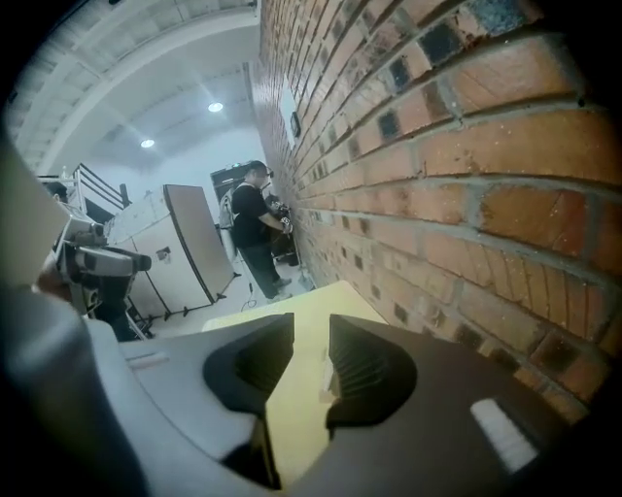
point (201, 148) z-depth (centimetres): 401.0
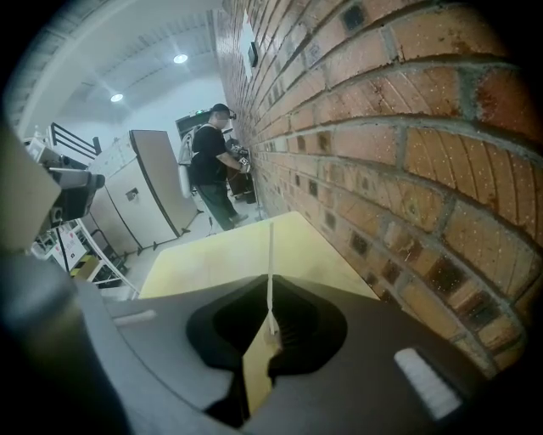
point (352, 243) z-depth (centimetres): 24.1
